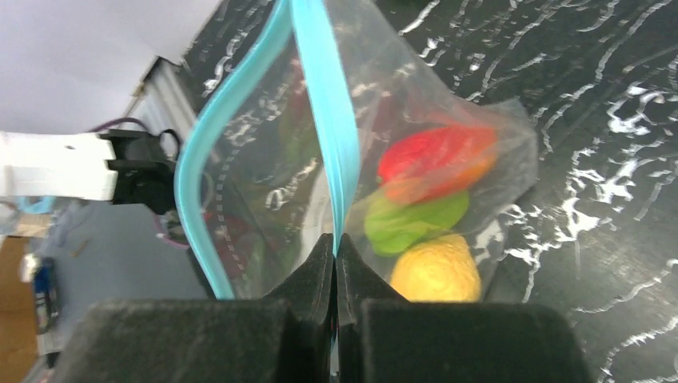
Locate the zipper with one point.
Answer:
(324, 104)

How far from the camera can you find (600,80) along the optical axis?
11.29 inches

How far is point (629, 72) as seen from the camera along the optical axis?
278 mm

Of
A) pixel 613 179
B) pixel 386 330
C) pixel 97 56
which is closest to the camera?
pixel 386 330

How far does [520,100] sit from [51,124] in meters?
0.769

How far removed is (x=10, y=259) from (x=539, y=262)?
1.025 metres

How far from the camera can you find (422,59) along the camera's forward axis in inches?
14.77

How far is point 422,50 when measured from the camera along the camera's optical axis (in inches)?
14.85

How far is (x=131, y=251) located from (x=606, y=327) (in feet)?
2.140

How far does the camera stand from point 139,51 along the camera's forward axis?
24.56 inches

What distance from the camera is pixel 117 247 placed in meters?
0.619

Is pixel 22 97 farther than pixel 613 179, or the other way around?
pixel 22 97

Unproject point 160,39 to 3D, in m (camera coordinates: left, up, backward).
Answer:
(0.327, 0.284, -0.626)

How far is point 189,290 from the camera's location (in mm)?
498

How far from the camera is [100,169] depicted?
361mm

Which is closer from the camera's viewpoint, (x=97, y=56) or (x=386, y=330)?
(x=386, y=330)

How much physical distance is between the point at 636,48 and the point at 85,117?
0.822 m

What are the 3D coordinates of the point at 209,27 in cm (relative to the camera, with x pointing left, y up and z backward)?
(22.4, 29.0, -59.5)
